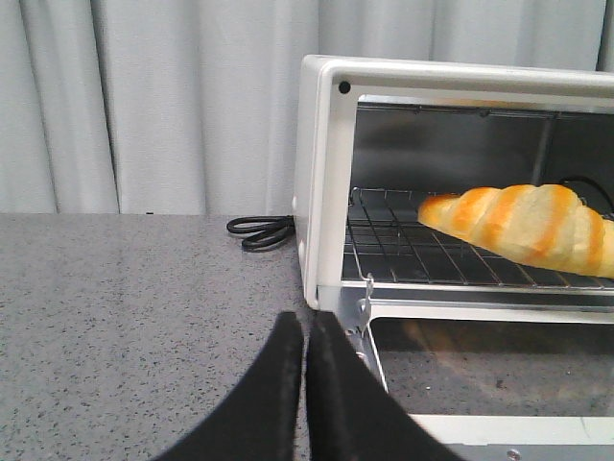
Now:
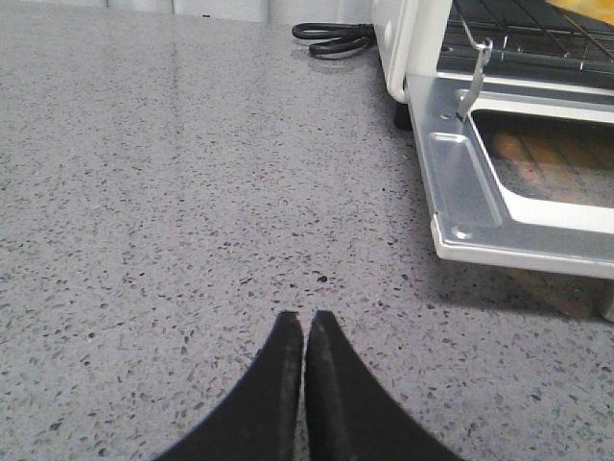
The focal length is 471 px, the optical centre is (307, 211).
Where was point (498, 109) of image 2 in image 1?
[392, 316]
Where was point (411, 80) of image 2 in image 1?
[321, 290]
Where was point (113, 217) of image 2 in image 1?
out of view
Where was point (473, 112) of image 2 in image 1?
[371, 322]
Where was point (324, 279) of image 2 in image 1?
out of view
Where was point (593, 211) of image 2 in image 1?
[461, 421]
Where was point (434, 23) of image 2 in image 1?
[333, 250]
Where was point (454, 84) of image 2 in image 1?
[356, 294]
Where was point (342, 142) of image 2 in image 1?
hidden
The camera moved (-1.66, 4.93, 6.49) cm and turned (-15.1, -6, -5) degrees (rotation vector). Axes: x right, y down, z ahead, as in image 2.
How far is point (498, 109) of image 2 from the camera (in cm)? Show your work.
In image 1: (392, 316)
Lens distortion: small
Corrected for the turn = (392, 316) rotated by (15.1, 6, 5) degrees = (437, 200)
Parallax in y = 200 - 109 = 91 px
Pixels from centre = 200 - 211 = -11 px
Depth = (focal length * move down - pixels from centre * move ahead) / parallax = (471 * 4.93 - (-11) * 6.49) / 91 = (2322.03 - (-71.39)) / 91 = 2393.42 / 91 = 26.3 cm
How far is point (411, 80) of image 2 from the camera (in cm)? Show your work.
In image 1: (321, 290)
Lens distortion: small
Corrected for the turn = (321, 290) rotated by (15.1, 6, 5) degrees = (369, 168)
Parallax in y = 168 - 80 = 88 px
Pixels from centre = 168 - 211 = -43 px
Depth = (focal length * move down - pixels from centre * move ahead) / parallax = (471 * 4.93 - (-43) * 6.49) / 88 = (2322.03 - (-279.07)) / 88 = 2601.1 / 88 = 29.6 cm
